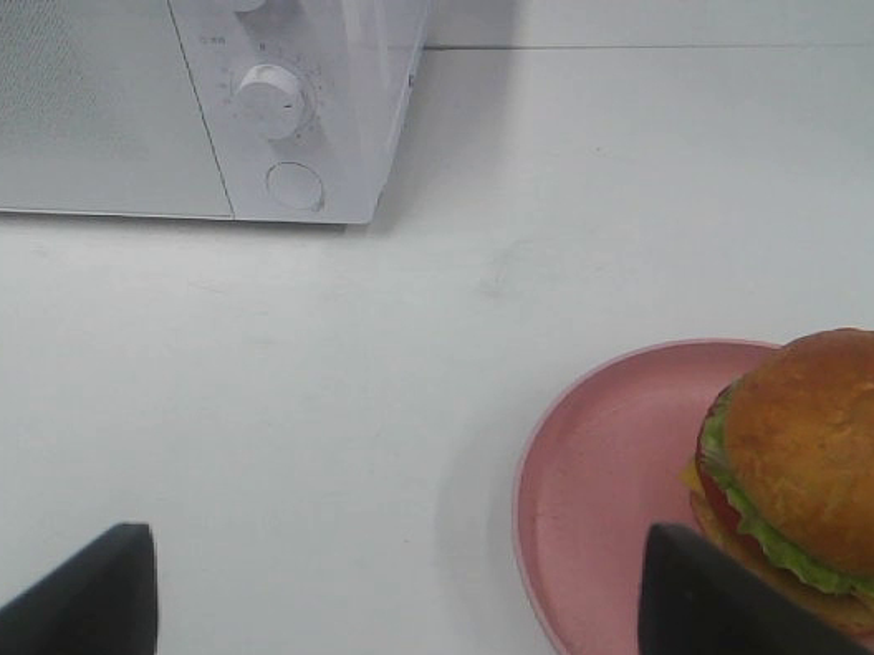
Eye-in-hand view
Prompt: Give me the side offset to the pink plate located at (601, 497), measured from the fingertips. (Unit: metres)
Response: 0.098 metres right, approximately.

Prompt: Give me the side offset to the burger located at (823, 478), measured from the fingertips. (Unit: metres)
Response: 0.150 metres right, approximately.

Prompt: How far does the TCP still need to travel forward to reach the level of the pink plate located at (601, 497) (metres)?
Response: Roughly 0.236 metres.

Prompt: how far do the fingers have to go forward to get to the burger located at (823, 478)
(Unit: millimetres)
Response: About 152 millimetres along the axis.

